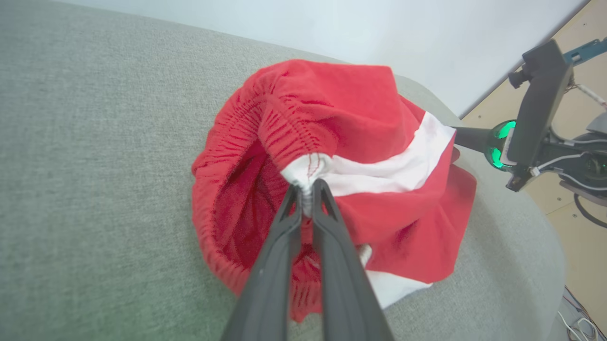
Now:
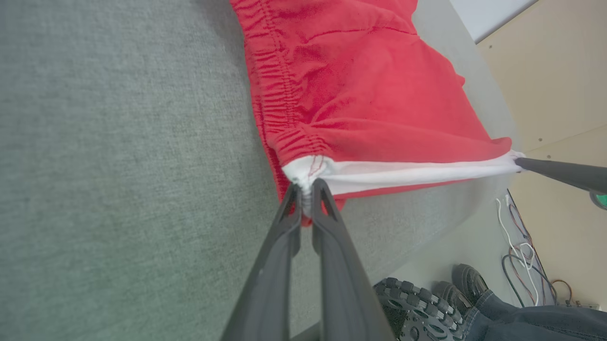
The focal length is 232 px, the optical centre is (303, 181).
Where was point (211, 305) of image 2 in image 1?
out of view
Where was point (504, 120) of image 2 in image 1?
[533, 220]
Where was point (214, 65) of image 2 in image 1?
[202, 312]
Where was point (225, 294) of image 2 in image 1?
out of view
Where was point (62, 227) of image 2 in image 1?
out of view
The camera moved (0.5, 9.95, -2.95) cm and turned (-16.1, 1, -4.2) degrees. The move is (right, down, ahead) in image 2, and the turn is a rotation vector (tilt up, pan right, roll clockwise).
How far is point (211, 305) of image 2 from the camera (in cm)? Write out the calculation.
In image 1: out of view, so can't triangulate
Depth ≈ 11.8 cm
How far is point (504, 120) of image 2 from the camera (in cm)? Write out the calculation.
In image 1: (533, 220)
Lens distortion: too large to triangulate
Depth ≈ 41.1 cm
